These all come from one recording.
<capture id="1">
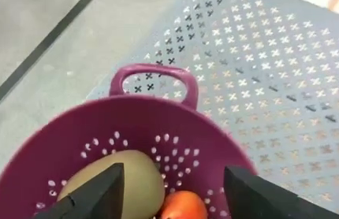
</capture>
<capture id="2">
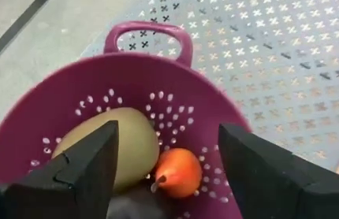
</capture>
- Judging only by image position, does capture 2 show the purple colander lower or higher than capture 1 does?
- Higher.
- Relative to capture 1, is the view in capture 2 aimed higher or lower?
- Lower.
